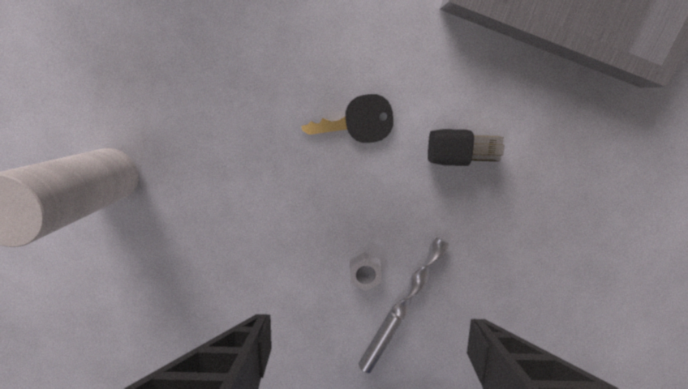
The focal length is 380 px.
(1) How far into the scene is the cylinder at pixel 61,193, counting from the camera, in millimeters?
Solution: approx. 137 mm
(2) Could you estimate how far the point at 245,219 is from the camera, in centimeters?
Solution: approx. 20 cm
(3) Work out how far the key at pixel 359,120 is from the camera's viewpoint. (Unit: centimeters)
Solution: approx. 18 cm
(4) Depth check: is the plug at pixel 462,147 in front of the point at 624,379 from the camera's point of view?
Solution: yes
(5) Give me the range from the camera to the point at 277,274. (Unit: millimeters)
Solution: approx. 205 mm
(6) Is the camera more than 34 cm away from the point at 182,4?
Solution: no
